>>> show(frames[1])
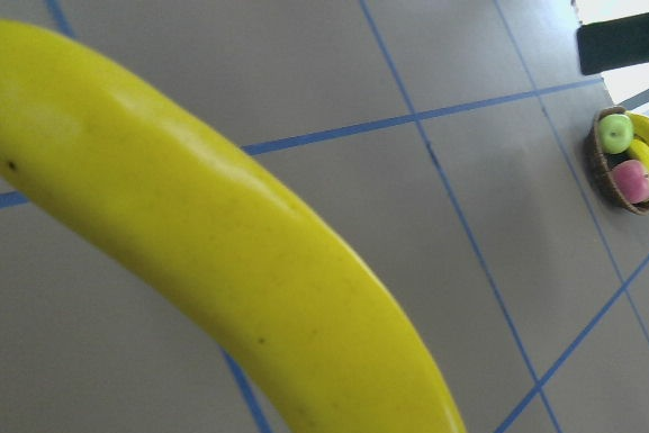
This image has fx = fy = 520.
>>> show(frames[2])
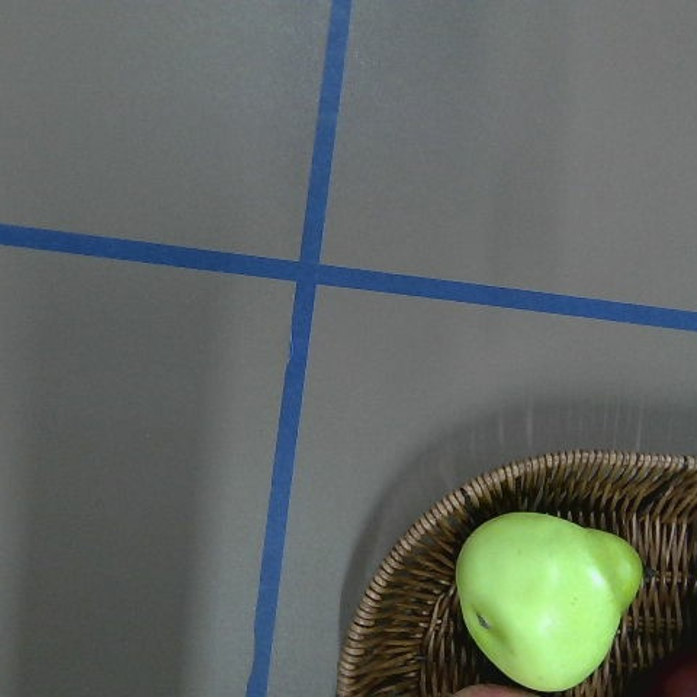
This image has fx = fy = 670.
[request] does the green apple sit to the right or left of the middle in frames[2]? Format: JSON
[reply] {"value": "right"}
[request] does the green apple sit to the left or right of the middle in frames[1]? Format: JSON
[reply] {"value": "right"}
